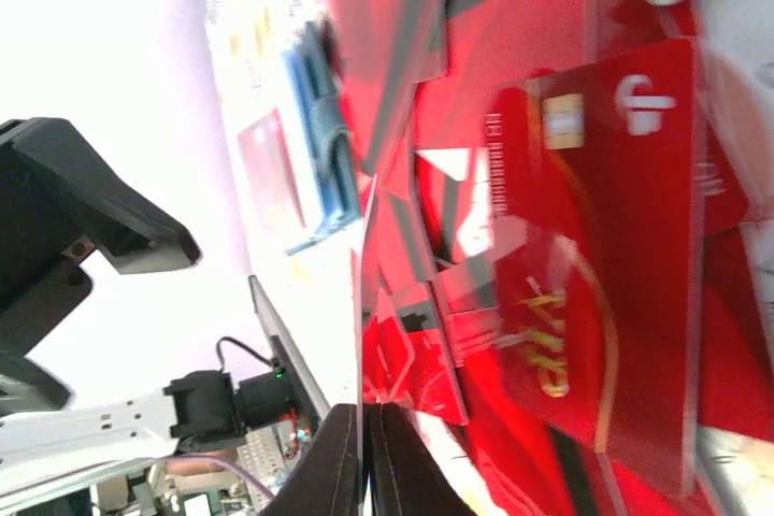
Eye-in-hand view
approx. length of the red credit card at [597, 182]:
8.6 centimeters
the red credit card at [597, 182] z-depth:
9.4 centimeters
